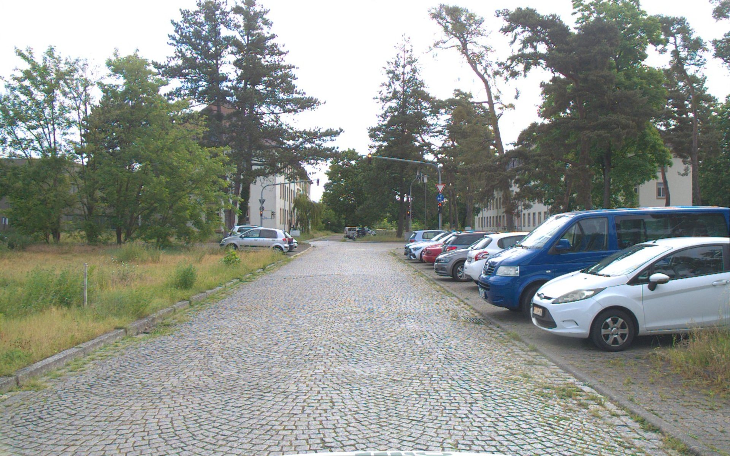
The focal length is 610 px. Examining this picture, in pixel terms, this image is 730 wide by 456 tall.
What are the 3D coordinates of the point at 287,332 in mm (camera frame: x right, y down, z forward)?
(-1244, 1530, 9129)

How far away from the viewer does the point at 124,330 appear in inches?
364

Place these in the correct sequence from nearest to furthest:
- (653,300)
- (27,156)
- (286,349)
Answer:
(286,349), (653,300), (27,156)

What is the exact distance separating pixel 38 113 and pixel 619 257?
101 feet

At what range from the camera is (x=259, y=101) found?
52164mm

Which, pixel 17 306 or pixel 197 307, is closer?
pixel 17 306

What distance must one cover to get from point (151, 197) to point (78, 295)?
2063cm

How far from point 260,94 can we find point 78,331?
147 ft

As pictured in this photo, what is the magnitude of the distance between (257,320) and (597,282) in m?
5.53

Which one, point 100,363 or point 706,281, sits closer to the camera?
point 100,363

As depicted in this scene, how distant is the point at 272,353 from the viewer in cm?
765

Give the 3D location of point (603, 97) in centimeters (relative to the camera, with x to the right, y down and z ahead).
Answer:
(1279, -663, 3378)

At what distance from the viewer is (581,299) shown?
8.52 metres

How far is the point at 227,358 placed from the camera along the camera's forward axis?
7.49m

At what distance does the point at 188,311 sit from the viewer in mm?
12212

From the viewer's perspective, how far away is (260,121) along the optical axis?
5763 centimetres

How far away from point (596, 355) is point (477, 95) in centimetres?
4749

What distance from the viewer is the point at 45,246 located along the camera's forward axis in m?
30.4

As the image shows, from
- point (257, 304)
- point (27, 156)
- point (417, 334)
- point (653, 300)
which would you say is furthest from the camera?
point (27, 156)

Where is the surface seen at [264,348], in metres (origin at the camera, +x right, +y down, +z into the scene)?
(-1.38, 1.53, 7.94)

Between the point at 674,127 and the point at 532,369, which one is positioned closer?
the point at 532,369

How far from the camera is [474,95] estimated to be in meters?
51.3

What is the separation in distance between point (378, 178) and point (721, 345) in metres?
69.4
